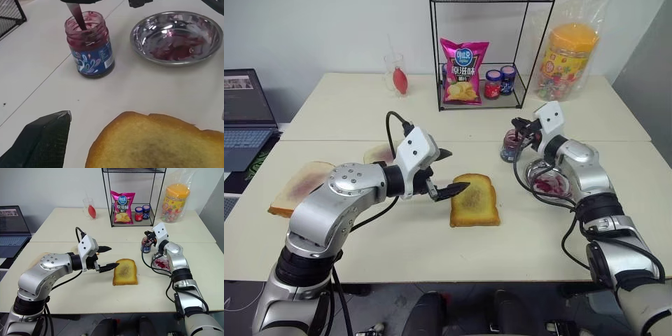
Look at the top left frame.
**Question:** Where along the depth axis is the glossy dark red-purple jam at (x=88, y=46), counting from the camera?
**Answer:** 0.293 meters

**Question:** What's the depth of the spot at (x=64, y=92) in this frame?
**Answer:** 0.325 meters

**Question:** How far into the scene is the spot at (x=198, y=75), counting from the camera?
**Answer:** 0.307 meters

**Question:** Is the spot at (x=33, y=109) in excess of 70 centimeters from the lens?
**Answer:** No

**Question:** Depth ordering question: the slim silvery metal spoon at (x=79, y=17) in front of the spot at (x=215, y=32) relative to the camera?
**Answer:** Yes

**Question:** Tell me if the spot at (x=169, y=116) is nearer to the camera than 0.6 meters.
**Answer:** Yes

